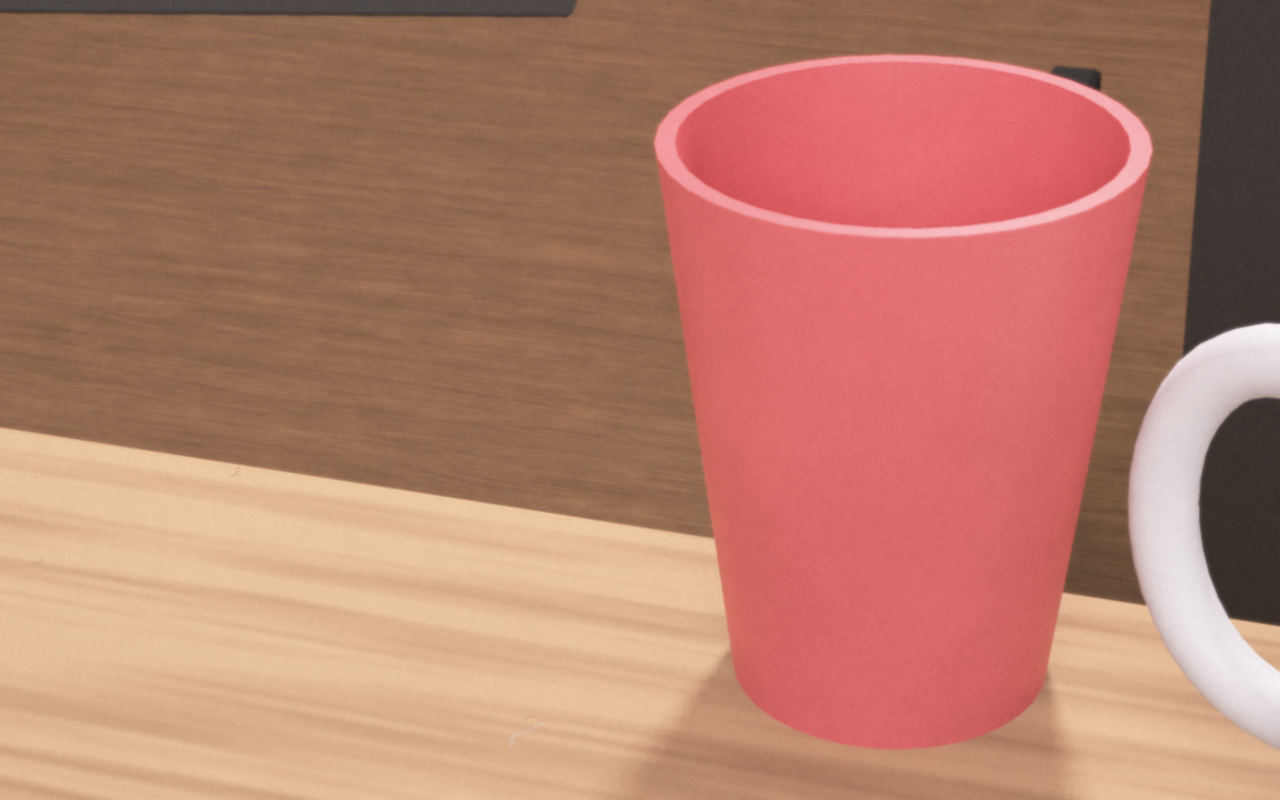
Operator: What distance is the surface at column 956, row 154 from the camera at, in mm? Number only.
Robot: 424
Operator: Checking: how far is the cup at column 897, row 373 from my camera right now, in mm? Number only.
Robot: 371
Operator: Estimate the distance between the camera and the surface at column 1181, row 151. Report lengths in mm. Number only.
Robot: 2857
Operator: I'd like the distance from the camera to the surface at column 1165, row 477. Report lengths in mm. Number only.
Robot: 372
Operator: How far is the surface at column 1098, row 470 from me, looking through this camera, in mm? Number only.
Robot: 2222
